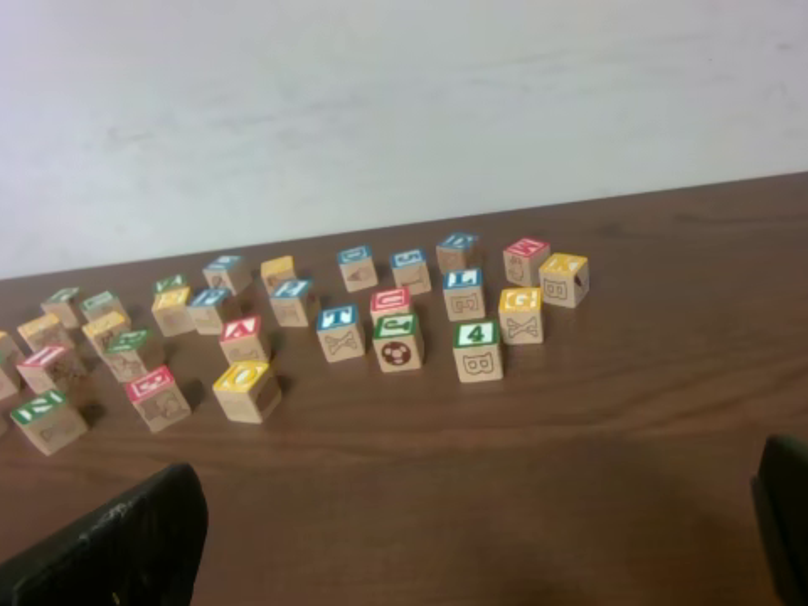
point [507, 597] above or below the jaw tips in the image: below
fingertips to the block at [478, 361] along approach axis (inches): 9.7
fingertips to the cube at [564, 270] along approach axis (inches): 12.8
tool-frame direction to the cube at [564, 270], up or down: down
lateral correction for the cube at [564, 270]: right
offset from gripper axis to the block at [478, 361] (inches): right: 0.3, down: 4.7
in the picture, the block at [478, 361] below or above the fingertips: above
